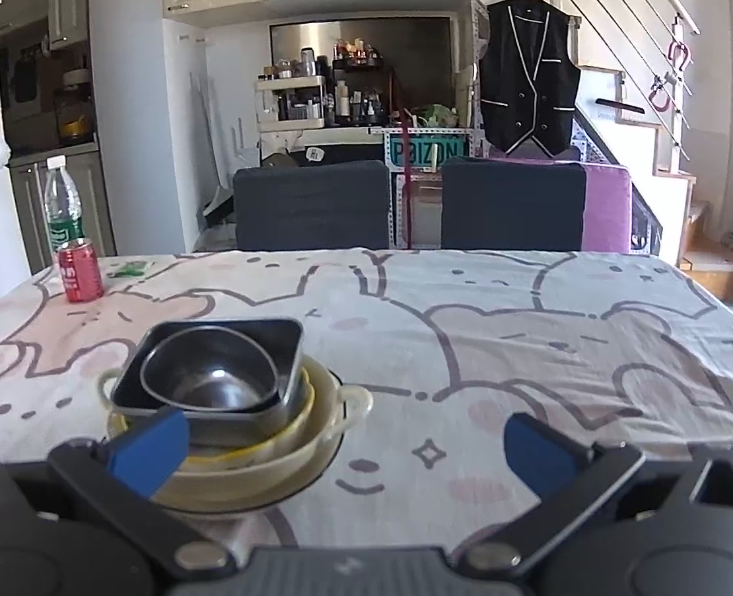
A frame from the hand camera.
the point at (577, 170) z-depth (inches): 45
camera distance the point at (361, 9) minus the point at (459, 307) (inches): 61
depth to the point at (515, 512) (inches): 13
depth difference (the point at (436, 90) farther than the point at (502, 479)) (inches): 84
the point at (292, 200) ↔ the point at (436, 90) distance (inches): 66
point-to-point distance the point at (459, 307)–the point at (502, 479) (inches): 13
